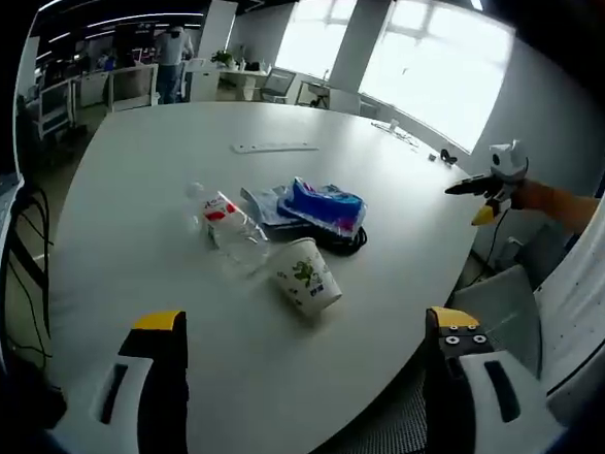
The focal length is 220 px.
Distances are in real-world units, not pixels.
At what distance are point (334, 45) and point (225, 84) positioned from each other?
10.508 ft

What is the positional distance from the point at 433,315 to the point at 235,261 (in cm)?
25.3

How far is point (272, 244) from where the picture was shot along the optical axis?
1.100ft

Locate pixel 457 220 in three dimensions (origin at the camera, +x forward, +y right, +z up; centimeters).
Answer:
(62.2, 54.1, 1.8)

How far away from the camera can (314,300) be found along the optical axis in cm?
23.4

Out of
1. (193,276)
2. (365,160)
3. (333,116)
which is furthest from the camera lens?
(333,116)

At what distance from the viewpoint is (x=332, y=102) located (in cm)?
145.7

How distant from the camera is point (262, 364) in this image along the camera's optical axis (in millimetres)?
200

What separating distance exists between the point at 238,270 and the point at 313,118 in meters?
0.98

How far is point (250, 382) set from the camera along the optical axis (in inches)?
7.14

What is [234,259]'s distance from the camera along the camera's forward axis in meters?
0.29

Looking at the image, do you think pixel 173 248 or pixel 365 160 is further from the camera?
pixel 365 160

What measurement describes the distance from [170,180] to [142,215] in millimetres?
113

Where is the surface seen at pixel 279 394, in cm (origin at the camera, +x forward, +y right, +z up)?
(17.8, -2.4, -17.7)

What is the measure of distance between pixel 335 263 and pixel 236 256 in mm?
153

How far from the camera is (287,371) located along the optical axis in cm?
20.0

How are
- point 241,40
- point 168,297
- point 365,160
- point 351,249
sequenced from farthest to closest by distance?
point 241,40
point 365,160
point 351,249
point 168,297

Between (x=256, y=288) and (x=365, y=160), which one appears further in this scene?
(x=365, y=160)

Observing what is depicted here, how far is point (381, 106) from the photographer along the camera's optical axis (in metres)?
2.37

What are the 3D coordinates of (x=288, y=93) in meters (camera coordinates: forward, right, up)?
(3.104, -0.247, 2.195)

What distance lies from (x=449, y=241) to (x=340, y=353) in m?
0.46

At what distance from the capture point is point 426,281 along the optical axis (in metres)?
0.36

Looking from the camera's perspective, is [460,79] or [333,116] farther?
[460,79]
